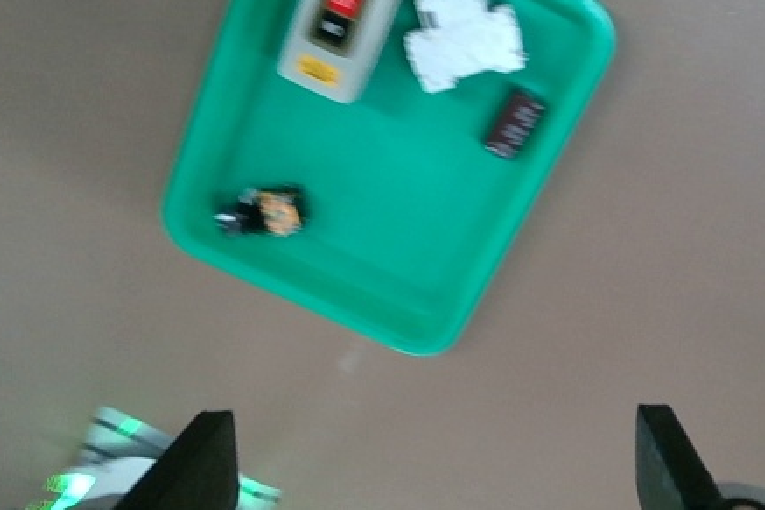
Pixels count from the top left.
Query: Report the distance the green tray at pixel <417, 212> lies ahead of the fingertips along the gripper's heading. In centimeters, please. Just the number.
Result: 39.8
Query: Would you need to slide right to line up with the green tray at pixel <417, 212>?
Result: No
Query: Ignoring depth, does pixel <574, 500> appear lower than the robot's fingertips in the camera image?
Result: Yes
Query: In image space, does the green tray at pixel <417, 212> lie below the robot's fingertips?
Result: No
